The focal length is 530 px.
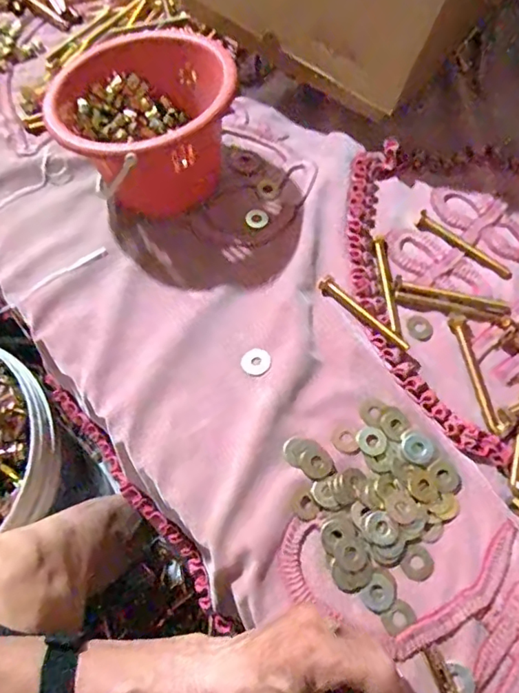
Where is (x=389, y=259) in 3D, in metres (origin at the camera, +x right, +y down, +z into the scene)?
(0.130, -0.087, 0.529)

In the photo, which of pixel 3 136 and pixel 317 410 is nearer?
pixel 317 410

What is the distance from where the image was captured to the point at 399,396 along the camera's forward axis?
45.9cm

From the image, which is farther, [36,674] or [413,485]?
[413,485]

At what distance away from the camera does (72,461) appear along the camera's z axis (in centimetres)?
90.5

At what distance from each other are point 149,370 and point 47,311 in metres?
0.123

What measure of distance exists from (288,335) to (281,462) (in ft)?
0.394

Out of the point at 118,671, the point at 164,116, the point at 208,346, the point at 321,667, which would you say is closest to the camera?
the point at 321,667

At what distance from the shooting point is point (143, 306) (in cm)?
52.1

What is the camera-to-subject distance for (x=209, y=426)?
1.518 ft

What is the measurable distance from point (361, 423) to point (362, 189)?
0.260m

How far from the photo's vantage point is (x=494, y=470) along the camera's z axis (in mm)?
431

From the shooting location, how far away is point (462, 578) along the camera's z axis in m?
0.403

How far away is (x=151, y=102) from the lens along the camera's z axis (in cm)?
56.5

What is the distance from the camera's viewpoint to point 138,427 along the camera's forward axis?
46.4 cm

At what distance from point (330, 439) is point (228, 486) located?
9.4 cm

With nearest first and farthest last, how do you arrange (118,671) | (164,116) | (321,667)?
(321,667), (118,671), (164,116)

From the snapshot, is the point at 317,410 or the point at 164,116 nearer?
the point at 317,410

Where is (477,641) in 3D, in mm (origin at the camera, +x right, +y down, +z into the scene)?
(158, 213, 385)

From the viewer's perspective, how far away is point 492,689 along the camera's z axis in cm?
37.3

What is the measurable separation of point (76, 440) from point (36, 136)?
48.9cm

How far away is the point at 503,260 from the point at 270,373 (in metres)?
0.262

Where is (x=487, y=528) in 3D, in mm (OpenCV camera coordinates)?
(179, 143, 417)
